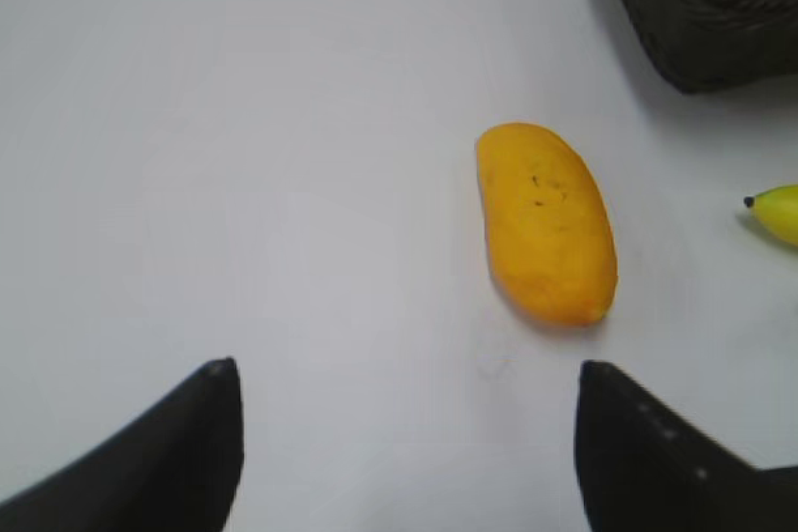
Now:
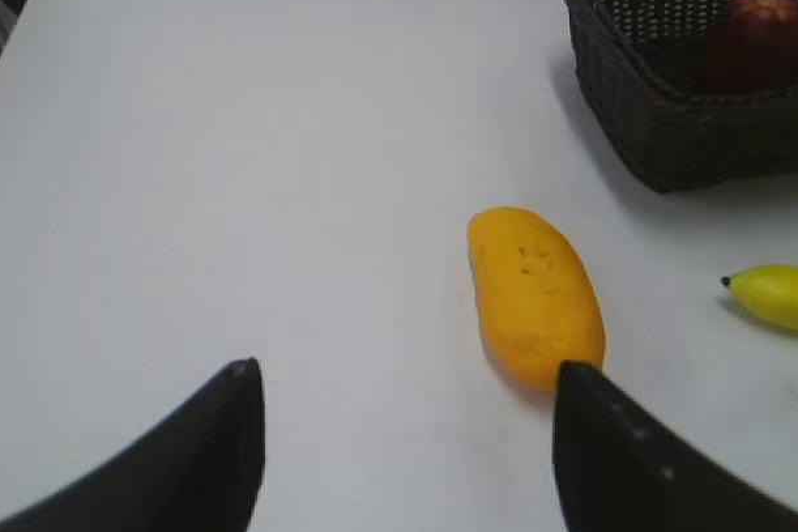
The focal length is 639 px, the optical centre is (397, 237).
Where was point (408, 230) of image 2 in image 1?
[412, 145]
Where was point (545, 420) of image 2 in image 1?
[551, 350]
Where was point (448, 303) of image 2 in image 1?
[455, 228]
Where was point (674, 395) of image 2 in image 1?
[683, 322]
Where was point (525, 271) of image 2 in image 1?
[538, 203]
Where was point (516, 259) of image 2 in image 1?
[529, 189]
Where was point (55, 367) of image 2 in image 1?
[55, 303]
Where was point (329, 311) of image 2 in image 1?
[332, 238]
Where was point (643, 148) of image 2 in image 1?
[673, 48]
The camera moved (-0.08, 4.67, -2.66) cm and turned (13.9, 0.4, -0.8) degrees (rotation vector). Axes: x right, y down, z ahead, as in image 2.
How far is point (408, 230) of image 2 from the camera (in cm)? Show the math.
Same point in image 1: (412, 145)
Lens distortion: small
Corrected for the turn = (412, 145) rotated by (-13.9, -0.4, 0.8) degrees = (408, 301)
Shift in y = 301 - 230 = 71 px
Pixels from centre = 301 - 237 = 64 px
Depth = (focal length * move down - pixels from centre * move ahead) / shift = (639 * 4.67 - 64 * (-2.66)) / 71 = (2984.13 - (-170.24)) / 71 = 3154.37 / 71 = 44.4 cm
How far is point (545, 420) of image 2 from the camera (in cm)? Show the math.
Same point in image 1: (551, 350)
Lens distortion: small
Corrected for the turn = (551, 350) rotated by (-13.9, -0.4, 0.8) degrees = (555, 523)
Shift in y = 523 - 420 = 103 px
Pixels from centre = 523 - 237 = 286 px
Depth = (focal length * move down - pixels from centre * move ahead) / shift = (639 * 4.67 - 286 * (-2.66)) / 103 = (2984.13 - (-760.76)) / 103 = 3744.89 / 103 = 36.4 cm
